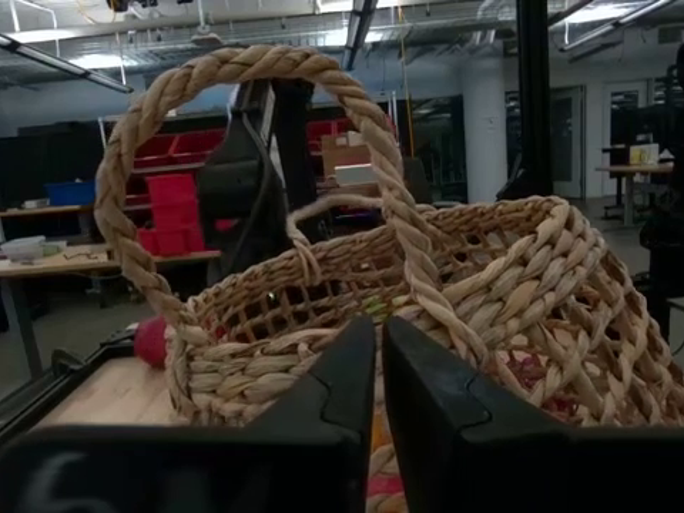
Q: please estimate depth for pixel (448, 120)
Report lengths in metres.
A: 4.986 m.
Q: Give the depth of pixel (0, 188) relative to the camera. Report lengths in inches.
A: 185.8 in.
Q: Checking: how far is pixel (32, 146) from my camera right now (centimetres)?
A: 473.1 cm.
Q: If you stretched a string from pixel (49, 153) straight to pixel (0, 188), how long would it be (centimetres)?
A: 62.1 cm.
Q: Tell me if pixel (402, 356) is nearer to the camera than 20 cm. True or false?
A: True.
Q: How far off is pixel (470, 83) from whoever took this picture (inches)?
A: 194.4 in.
